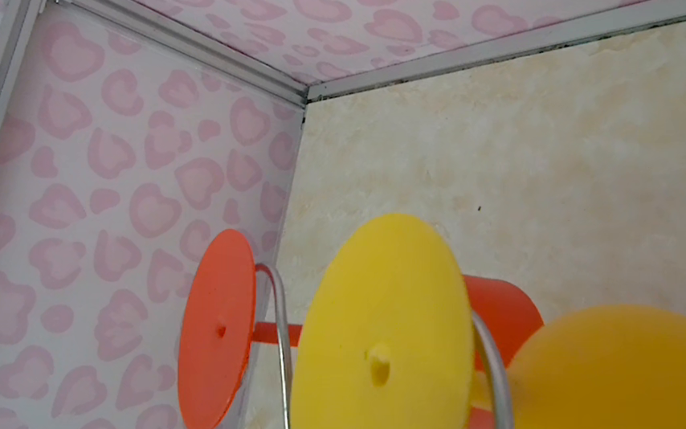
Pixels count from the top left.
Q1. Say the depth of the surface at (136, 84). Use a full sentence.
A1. Relative to the camera, the surface at (136, 84) sits at a depth of 75 cm.

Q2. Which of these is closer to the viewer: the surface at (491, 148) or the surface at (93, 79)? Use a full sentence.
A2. Of the surface at (491, 148) and the surface at (93, 79), nearest the camera position is the surface at (491, 148).

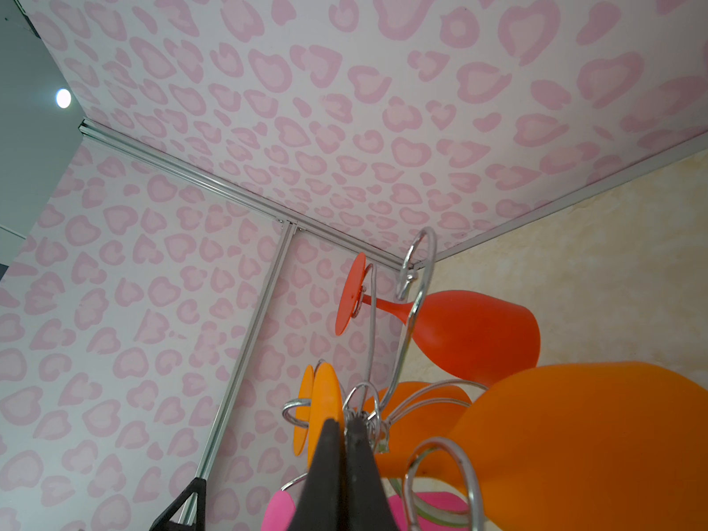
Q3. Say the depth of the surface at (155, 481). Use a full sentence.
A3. Relative to the camera, the surface at (155, 481) sits at a depth of 64 cm.

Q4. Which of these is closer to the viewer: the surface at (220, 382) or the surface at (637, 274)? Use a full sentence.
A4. Of the surface at (220, 382) and the surface at (637, 274), nearest the camera position is the surface at (637, 274).

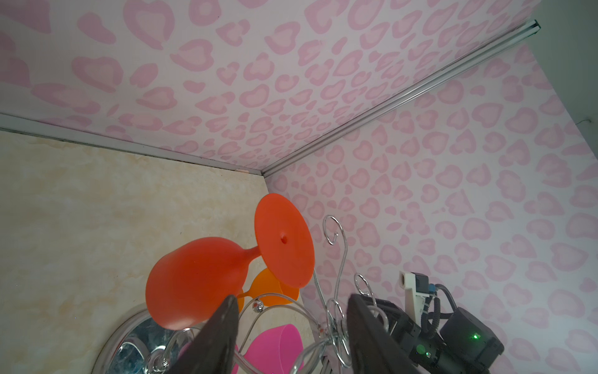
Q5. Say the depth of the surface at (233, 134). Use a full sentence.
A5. Relative to the camera, the surface at (233, 134) sits at a depth of 58 cm.

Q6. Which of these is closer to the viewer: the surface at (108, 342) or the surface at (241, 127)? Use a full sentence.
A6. Of the surface at (108, 342) and the surface at (241, 127), nearest the camera position is the surface at (108, 342).

